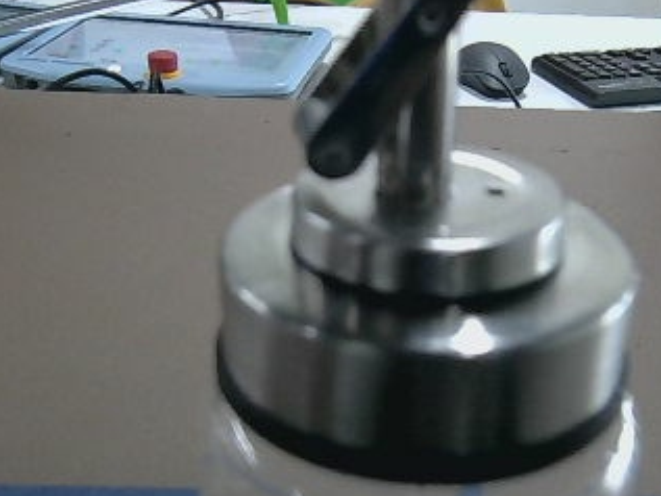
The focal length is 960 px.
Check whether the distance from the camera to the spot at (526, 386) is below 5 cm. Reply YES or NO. NO
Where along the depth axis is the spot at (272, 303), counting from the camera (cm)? about 11.2 cm
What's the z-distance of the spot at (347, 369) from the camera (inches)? about 4.3 in
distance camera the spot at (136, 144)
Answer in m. about 0.587 m
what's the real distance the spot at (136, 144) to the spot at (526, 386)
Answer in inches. about 19.8 in
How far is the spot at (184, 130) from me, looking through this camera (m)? about 0.611 m
